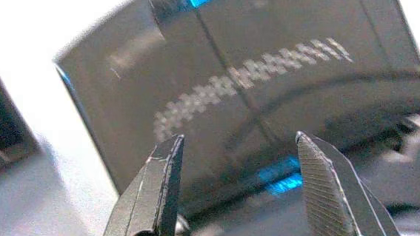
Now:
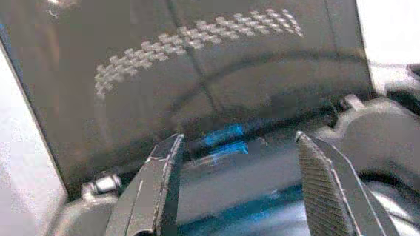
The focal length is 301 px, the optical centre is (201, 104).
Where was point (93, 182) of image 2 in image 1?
hidden
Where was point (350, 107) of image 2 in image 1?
[416, 127]
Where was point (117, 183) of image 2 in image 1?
[184, 225]
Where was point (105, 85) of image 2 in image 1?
[164, 130]
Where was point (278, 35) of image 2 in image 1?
[327, 63]
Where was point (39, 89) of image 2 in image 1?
[107, 140]
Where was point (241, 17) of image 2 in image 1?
[286, 51]
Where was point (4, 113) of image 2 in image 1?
[77, 163]
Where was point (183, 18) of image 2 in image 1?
[230, 59]
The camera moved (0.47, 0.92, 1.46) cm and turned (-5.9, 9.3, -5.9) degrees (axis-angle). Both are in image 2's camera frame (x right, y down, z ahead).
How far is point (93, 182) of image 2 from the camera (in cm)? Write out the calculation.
Same point in image 1: hidden, so can't triangulate
Estimated depth ≈ 37.5 cm
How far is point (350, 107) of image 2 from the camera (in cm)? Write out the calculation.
Same point in image 1: (416, 127)
Lens distortion: small
Without the rotation = (416, 127) rotated by (5.9, -9.3, 5.9) degrees = (347, 113)
Parallax in y = 113 - 107 = 6 px, too small to triangulate
Estimated depth ≈ 37.8 cm
